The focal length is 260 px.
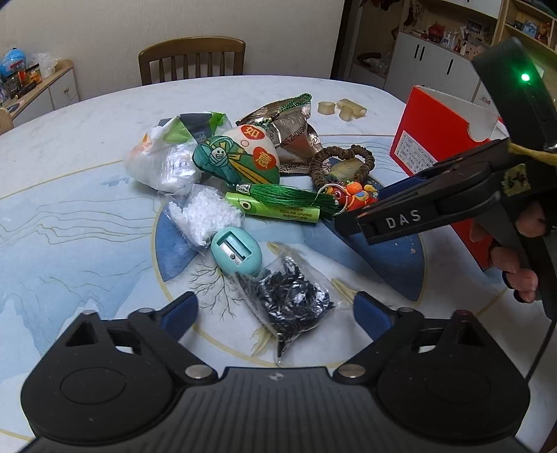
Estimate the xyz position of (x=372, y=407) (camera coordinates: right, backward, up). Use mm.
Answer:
(22, -45, -39)

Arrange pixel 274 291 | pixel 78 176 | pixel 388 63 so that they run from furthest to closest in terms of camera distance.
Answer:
pixel 388 63 > pixel 78 176 > pixel 274 291

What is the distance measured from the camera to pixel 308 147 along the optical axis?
0.269m

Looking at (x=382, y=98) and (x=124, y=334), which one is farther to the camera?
(x=382, y=98)

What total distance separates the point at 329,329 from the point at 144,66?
1.102 meters

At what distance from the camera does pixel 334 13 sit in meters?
0.927

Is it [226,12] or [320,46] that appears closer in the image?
[226,12]

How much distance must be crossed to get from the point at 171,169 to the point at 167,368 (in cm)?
19.4

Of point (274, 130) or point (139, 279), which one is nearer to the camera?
point (139, 279)

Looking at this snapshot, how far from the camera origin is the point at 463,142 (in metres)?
0.209

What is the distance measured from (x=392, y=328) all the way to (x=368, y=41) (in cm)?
331.0

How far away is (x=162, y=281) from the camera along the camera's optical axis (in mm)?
173

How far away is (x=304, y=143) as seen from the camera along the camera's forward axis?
0.264 meters

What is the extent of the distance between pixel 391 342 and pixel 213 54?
47.21 inches

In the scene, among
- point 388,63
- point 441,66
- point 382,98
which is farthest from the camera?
point 388,63

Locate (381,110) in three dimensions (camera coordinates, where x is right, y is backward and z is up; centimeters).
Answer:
(21.5, -45.6, 24.6)

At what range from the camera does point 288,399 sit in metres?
0.050

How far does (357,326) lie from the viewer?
0.166 meters

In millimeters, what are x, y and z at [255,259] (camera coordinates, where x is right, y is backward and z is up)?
(-13, -173, -18)

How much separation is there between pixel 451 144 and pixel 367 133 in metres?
0.160

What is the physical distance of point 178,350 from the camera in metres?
0.068

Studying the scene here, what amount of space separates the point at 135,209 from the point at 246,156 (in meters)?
0.113

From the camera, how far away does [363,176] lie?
25.3 cm
